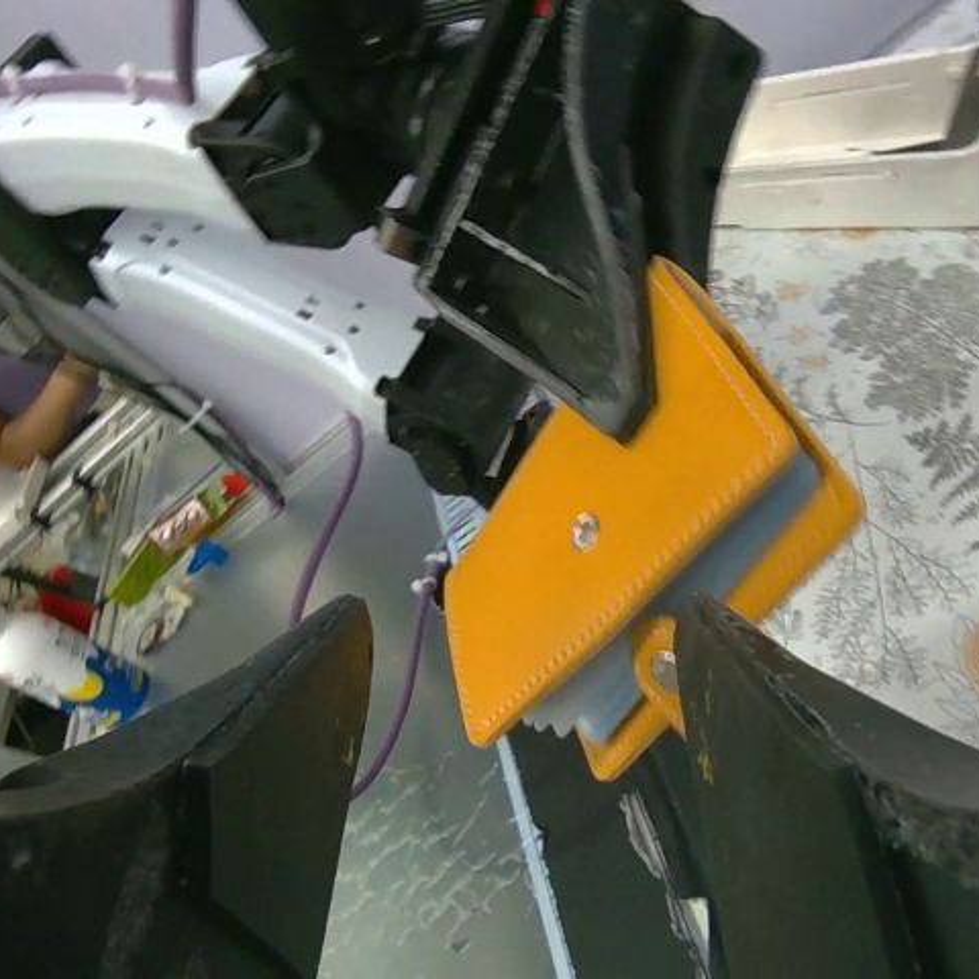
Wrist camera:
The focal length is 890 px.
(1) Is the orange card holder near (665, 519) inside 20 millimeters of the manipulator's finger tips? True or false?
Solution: false
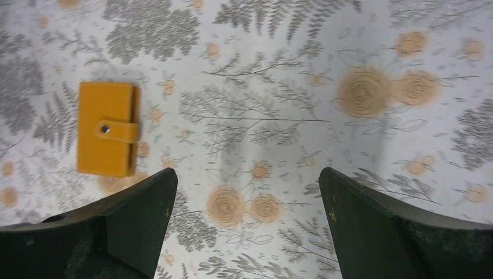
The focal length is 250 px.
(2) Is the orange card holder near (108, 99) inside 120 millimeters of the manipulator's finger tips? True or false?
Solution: false
